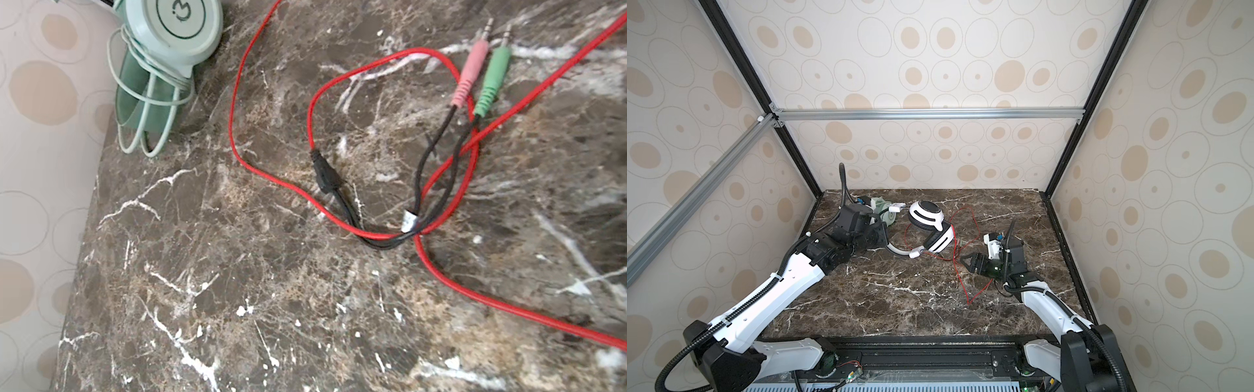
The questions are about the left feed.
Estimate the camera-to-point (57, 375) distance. The camera sees point (57, 375) at a depth of 59.5 centimeters.
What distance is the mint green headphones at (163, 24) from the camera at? From where the picture was taken, the mint green headphones at (163, 24) is about 40.5 centimeters away.
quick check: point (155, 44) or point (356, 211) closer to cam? Depth-wise, of point (155, 44) and point (356, 211), the nearer is point (356, 211).
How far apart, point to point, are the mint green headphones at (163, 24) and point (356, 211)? The mint green headphones at (163, 24) and point (356, 211) sit about 29.4 centimeters from each other.
